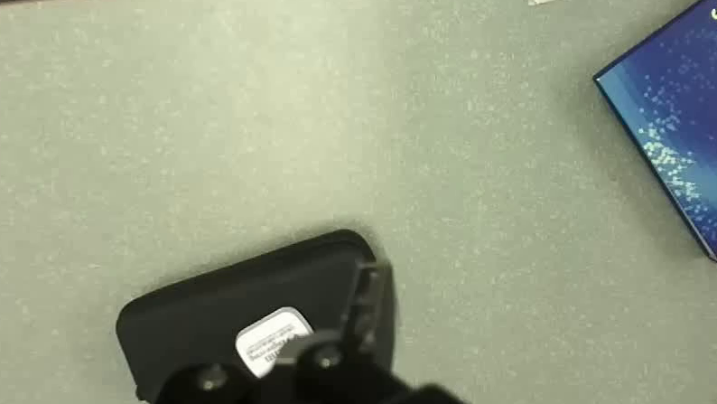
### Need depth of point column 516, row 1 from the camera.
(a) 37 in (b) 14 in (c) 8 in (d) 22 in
(d)

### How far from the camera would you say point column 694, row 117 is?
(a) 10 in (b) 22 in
(b)

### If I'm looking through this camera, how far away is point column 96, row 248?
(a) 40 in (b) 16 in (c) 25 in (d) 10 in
(c)

